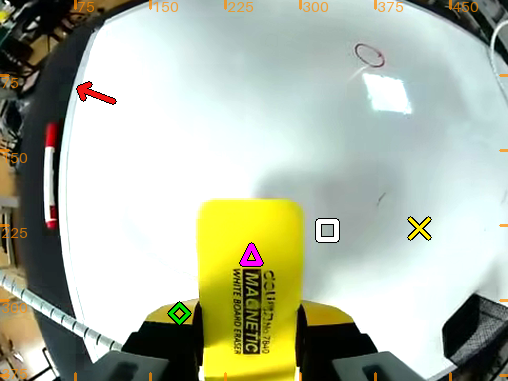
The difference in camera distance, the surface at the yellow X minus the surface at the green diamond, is 0.090 meters.
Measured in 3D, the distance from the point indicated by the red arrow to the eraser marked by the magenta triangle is 0.309 meters.
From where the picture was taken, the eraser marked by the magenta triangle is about 0.089 meters away.
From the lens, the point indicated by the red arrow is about 0.206 meters away.
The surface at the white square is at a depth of 0.172 meters.
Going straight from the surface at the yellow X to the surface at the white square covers 0.098 meters.
